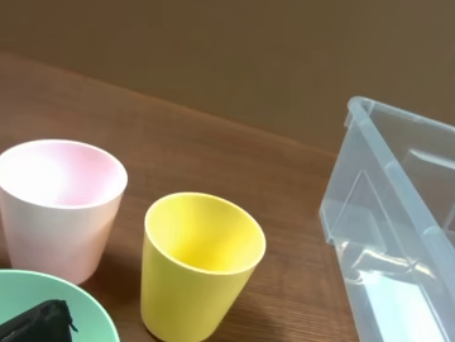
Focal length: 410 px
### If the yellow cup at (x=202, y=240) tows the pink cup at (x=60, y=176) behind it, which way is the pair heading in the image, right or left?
right

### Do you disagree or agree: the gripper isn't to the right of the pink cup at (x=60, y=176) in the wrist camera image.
disagree

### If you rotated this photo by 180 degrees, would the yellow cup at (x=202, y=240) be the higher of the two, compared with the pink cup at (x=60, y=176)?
yes

